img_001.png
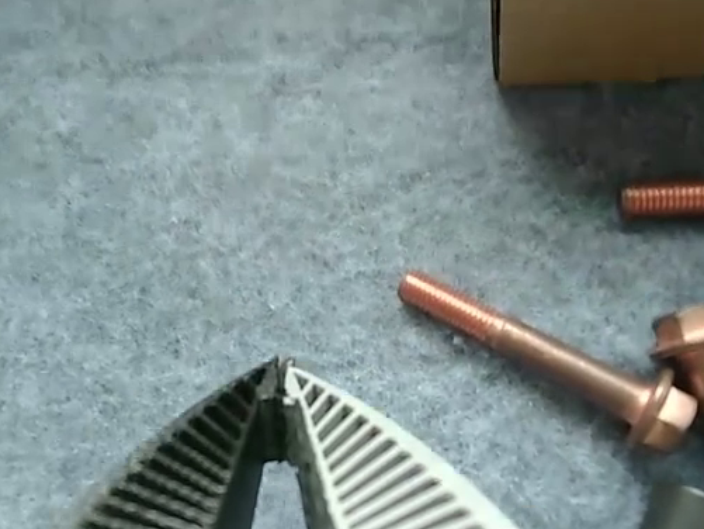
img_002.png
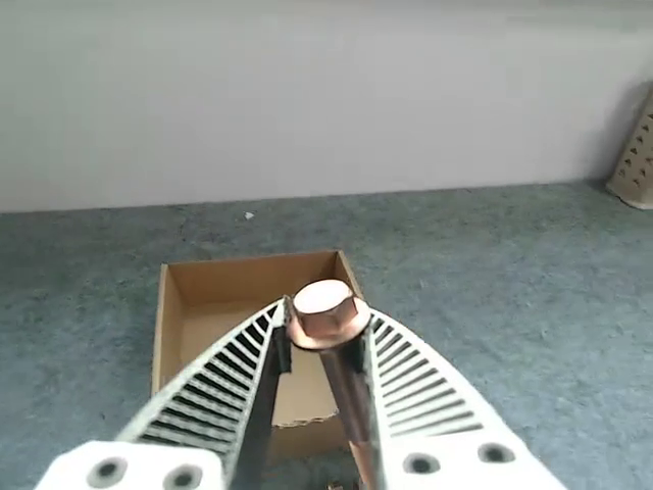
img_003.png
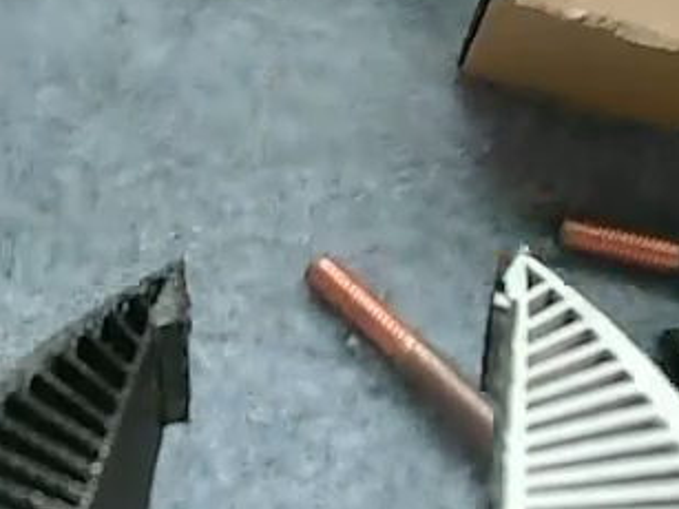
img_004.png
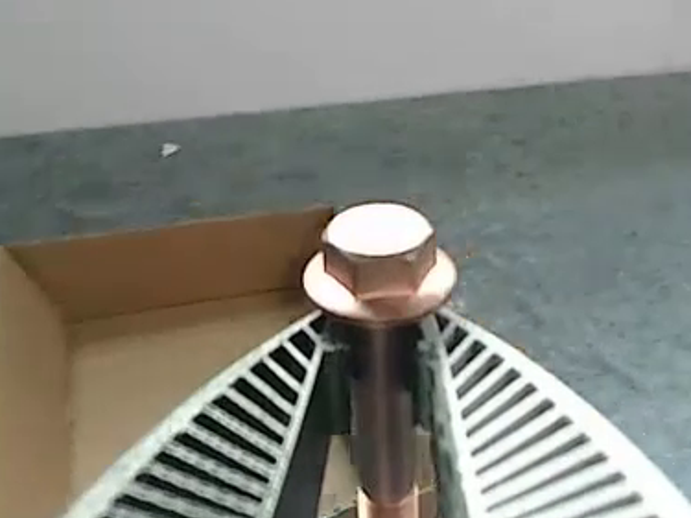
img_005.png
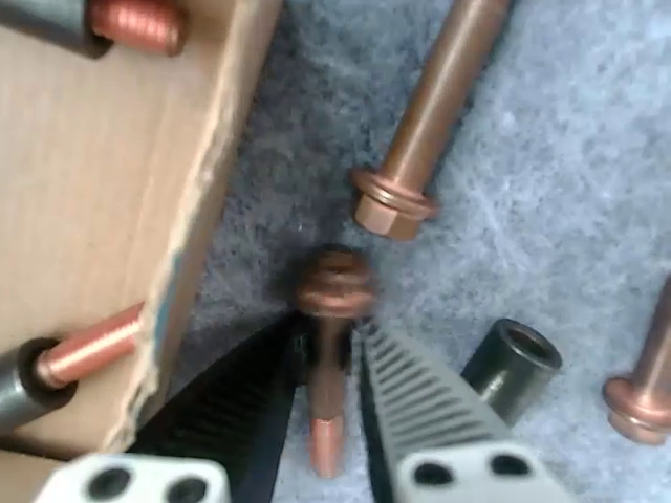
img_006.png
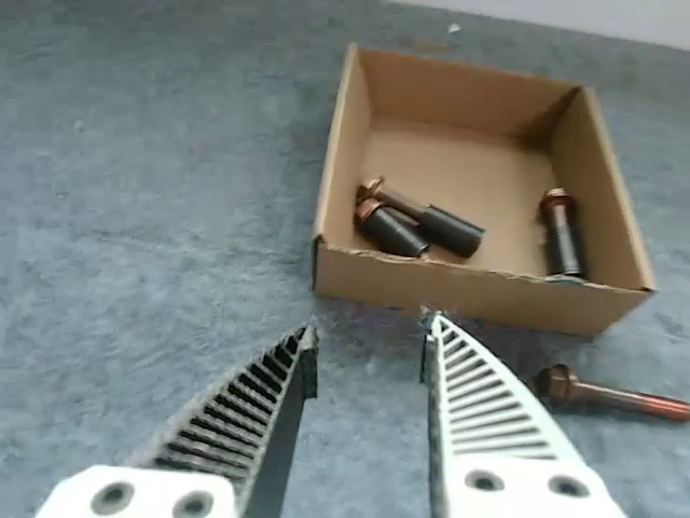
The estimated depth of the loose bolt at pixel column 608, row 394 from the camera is 22.9 cm.
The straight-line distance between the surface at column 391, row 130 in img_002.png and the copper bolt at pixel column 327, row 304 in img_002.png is 42.6 cm.
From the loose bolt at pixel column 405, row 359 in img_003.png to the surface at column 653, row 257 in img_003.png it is 6.2 cm.
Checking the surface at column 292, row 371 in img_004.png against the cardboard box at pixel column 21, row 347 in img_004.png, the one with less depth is the surface at column 292, row 371 in img_004.png.
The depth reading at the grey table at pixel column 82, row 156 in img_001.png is 21.5 cm.
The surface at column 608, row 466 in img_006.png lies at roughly 21.9 cm from the camera.
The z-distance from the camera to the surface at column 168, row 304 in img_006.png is 24.3 cm.
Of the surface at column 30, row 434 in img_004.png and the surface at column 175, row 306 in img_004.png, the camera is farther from the surface at column 175, row 306 in img_004.png.
